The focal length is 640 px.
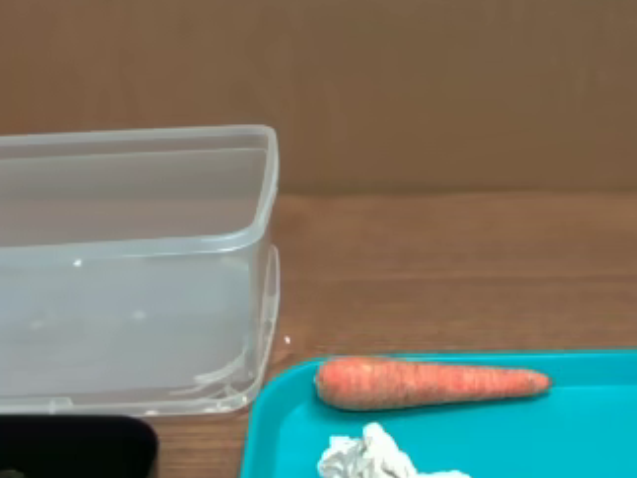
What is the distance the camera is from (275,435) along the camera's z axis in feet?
1.081

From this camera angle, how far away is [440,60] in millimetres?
565

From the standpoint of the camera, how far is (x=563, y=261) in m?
0.488

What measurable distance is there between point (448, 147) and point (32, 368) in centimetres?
40.2

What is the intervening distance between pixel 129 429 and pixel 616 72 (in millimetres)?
496

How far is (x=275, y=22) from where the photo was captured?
0.562 m

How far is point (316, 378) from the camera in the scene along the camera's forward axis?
34.0 cm

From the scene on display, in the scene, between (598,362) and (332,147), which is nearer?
(598,362)

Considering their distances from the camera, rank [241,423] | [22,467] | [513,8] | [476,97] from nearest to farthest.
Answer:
[22,467] → [241,423] → [513,8] → [476,97]

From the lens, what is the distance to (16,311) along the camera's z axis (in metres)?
0.333

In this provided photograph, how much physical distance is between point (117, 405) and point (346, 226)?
26.5 cm

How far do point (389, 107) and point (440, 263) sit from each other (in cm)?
16.9

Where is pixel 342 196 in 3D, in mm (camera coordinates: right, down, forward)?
(24, -40, 617)

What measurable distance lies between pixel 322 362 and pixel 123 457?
4.55 inches

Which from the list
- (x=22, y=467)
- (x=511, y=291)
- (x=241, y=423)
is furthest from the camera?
(x=511, y=291)

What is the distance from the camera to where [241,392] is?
0.362 metres

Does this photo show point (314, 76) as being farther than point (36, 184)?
Yes

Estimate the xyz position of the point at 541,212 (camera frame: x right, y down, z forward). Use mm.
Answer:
(199, -24, 566)

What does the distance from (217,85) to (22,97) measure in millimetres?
183

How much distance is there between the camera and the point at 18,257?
1.026ft

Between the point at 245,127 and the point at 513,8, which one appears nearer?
the point at 245,127

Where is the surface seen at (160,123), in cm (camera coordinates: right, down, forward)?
(-14.6, -10.6, 61.1)

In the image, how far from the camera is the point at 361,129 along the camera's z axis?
0.599m
